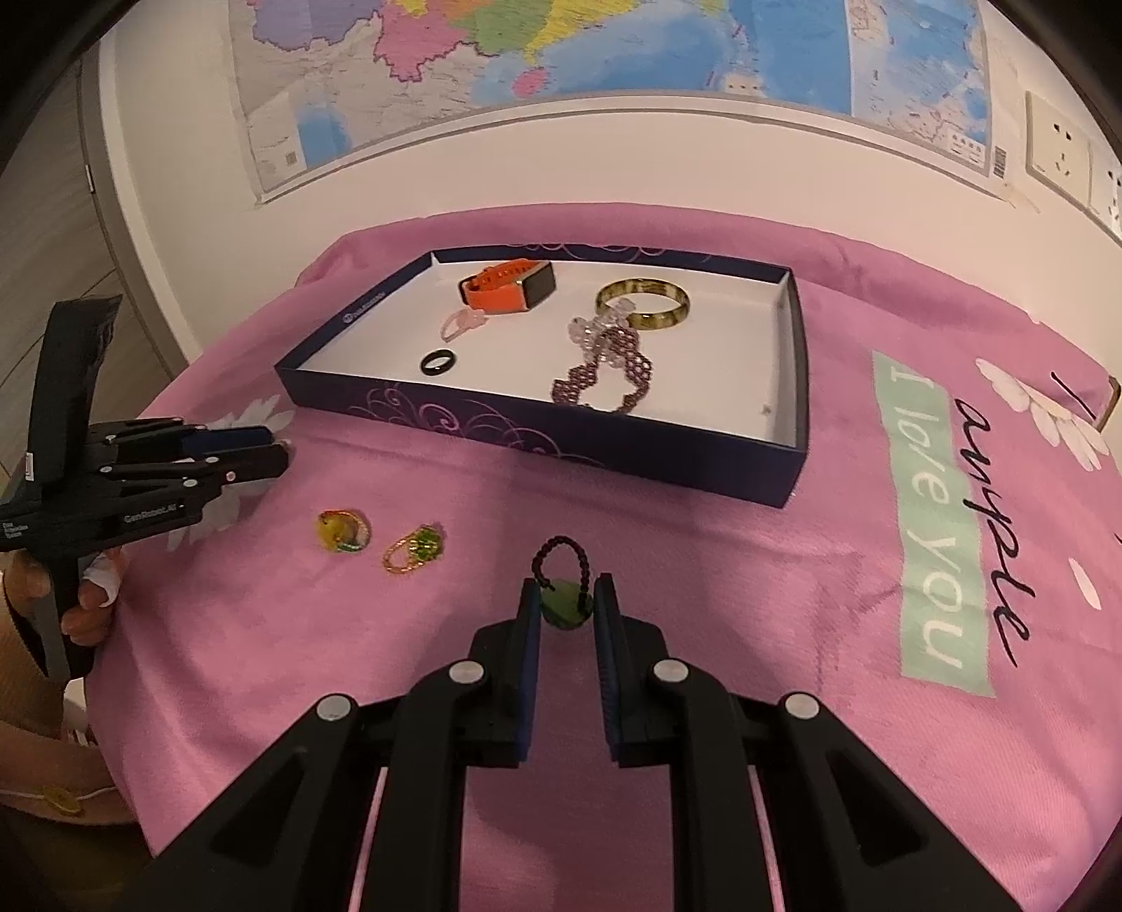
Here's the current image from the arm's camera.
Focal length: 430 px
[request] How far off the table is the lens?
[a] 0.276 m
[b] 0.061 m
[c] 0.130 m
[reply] c
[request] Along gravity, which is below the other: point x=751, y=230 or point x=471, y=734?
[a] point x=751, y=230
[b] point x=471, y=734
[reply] a
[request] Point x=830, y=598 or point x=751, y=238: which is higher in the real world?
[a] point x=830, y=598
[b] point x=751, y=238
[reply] b
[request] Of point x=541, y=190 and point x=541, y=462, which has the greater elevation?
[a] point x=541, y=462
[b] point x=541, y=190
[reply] b
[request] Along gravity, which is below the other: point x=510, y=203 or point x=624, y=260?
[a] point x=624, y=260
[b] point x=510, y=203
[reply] a
